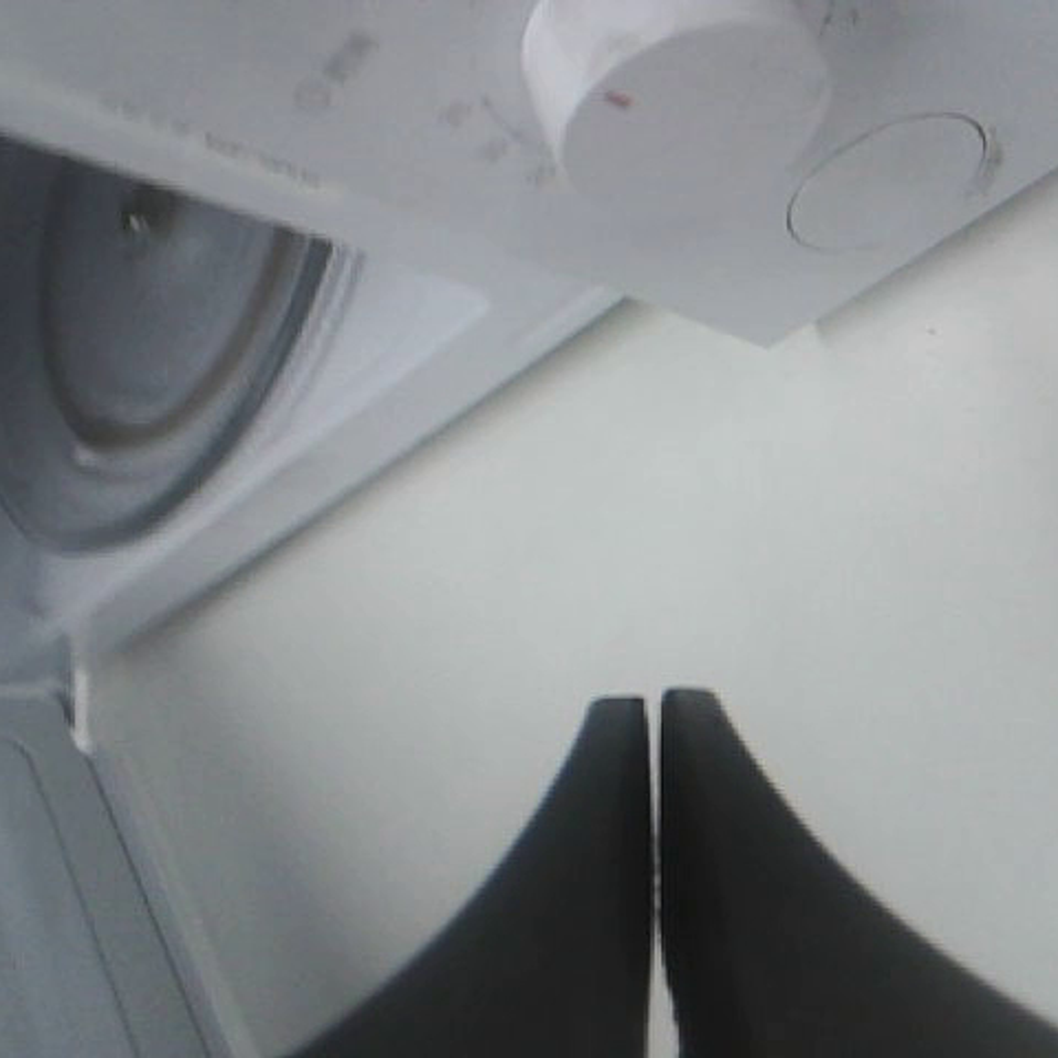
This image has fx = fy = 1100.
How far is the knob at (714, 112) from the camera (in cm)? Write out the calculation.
True span ≈ 3.7 cm
Endpoints: (538, 112), (823, 112)
Apparent span = 823 - 538 = 285 px
Depth = focal length * true span / apparent span = 1100 * 3.7 / 285 = 14.3 cm
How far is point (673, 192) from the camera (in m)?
0.15
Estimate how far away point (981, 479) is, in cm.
22.1
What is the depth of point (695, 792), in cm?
9.6
